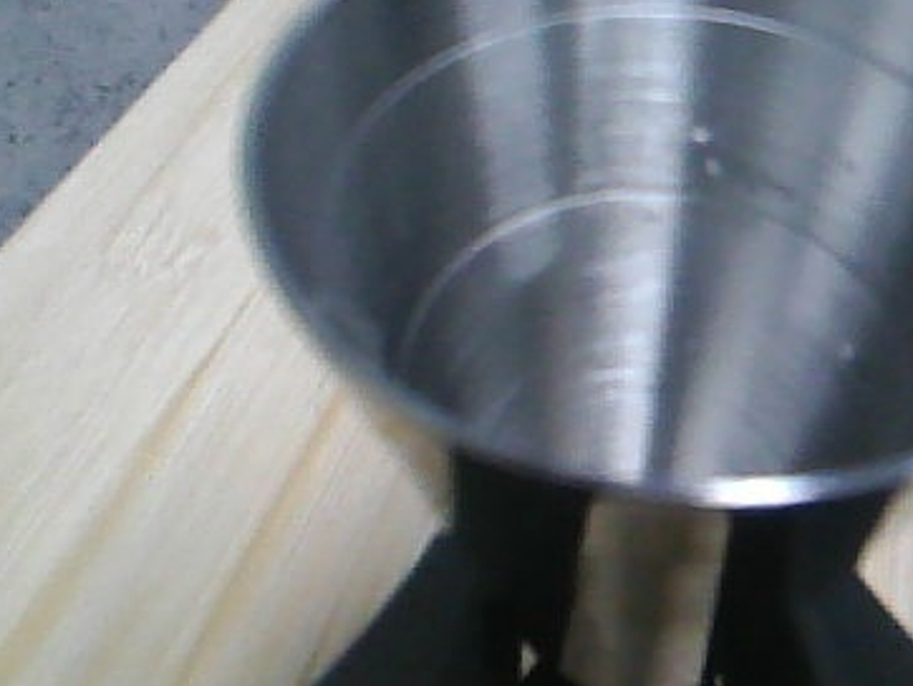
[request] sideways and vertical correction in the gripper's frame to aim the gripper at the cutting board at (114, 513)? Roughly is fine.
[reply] 0.08 m left / 0.04 m down
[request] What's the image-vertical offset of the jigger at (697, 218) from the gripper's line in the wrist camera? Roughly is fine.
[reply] 0.04 m up
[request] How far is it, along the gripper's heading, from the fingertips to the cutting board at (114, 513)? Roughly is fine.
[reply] Around 0.06 m
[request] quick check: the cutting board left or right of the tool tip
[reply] Left
